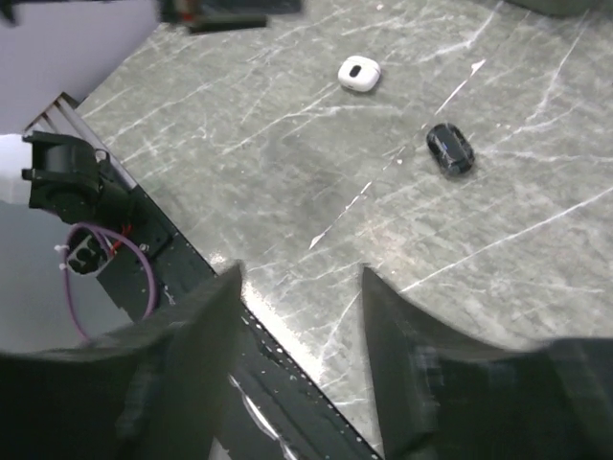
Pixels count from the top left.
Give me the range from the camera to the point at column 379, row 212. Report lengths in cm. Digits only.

44.6

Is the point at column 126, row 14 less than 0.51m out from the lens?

No.

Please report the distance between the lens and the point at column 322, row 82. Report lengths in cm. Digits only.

53.0

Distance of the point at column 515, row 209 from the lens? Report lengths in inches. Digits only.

16.0

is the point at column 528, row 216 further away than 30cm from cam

Yes.

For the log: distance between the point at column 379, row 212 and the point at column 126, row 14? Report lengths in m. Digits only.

0.579

